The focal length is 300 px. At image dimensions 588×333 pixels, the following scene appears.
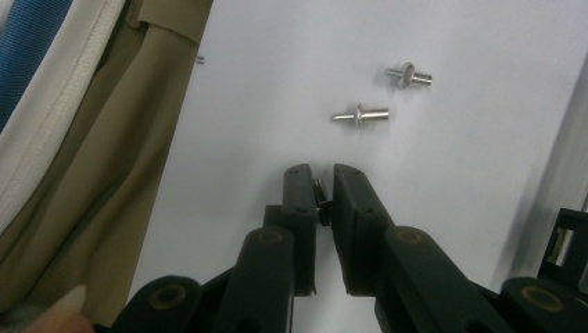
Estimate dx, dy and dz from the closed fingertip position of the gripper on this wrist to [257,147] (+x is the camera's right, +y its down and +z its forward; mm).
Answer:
(-22, -15, -4)

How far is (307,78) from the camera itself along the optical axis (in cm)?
10.7

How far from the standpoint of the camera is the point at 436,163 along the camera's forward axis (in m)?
0.108

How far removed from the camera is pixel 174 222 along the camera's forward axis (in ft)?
0.359

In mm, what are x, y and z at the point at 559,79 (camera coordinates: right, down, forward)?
(95, -31, 106)

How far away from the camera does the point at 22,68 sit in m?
0.119

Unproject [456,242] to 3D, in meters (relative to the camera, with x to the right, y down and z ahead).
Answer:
(0.060, 0.027, 0.110)

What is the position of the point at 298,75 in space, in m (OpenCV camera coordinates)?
(0.002, -0.033, 0.107)

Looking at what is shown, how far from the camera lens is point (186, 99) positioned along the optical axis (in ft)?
0.350

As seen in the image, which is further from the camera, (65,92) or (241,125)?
(65,92)

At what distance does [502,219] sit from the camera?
109 millimetres

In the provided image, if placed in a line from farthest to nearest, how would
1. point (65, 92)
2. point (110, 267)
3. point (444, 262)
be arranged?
point (110, 267)
point (65, 92)
point (444, 262)

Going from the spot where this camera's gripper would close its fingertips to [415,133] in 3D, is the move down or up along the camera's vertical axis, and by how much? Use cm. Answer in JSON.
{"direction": "up", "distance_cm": 2.0}

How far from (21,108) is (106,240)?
71 millimetres

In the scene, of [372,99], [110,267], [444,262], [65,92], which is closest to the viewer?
[444,262]

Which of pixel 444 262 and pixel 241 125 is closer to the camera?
pixel 444 262

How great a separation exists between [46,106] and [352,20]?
0.433ft

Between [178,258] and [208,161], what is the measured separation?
0.038 metres

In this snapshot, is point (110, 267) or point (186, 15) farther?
point (110, 267)

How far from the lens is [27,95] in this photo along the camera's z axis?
0.403ft

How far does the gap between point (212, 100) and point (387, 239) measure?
7.5cm

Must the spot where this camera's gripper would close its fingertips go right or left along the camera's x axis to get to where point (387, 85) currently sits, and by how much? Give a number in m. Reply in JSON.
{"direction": "right", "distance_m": 0.025}

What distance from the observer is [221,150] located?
10.8cm

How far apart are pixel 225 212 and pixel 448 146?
0.084m

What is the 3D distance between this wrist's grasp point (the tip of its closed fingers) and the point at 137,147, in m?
0.092

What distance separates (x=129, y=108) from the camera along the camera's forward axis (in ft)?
0.451

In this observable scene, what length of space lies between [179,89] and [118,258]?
0.304 feet
